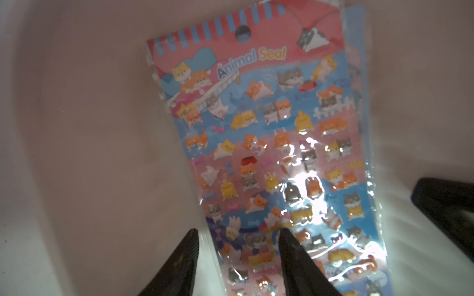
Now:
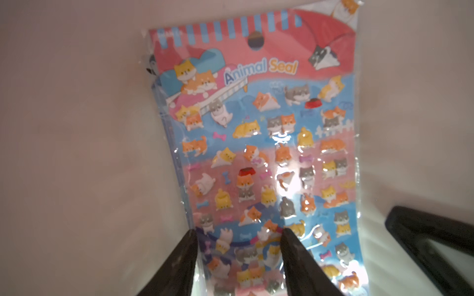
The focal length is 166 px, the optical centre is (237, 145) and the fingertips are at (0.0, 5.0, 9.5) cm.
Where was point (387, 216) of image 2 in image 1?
[413, 191]
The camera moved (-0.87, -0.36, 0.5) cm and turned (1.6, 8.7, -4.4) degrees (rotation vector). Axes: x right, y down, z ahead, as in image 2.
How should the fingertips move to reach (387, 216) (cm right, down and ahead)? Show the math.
Same point in image 1: (413, 191)
Lens distortion: small
Without the rotation = (413, 191) rotated by (-1.6, -8.7, 4.4) degrees = (364, 201)
Shift in x = 364 - 387 = -23 px
Pixels from centre = 364 - 237 = 127 px
Depth = (focal length * move right - pixels from centre * move ahead) / shift = (166 * (-0.87) - 127 * 0.5) / (-23) = (-144.42 - 63.5) / (-23) = -207.92 / (-23) = 9.0 cm
Right of the camera ~ 8.2 cm
Down from the camera ~ 3.7 cm
Offset = (right, down, depth) - fingertips = (8.2, 3.7, 9.0) - (0.0, 5.0, 9.5) = (8.2, -1.3, -0.5) cm
Between the fingers? no
